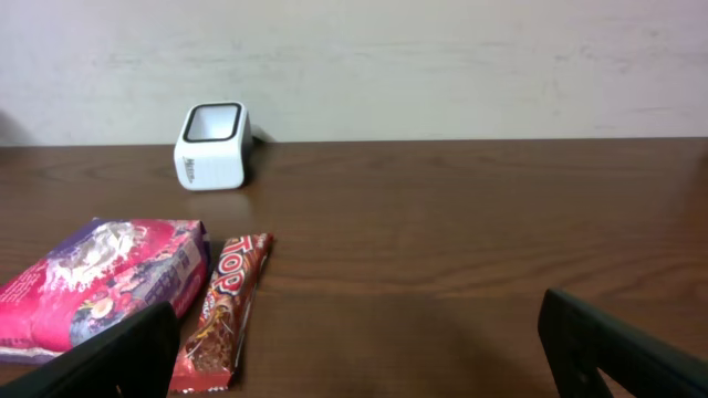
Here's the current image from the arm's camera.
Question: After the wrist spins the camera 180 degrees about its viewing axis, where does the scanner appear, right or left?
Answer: right

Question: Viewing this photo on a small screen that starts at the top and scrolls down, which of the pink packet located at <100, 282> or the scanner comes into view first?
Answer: the scanner

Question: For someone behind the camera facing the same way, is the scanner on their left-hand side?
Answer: yes

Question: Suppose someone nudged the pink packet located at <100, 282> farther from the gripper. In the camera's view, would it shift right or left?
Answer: left

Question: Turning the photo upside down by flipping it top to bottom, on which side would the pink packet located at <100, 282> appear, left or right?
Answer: left

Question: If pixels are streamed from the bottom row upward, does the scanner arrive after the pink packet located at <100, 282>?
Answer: yes

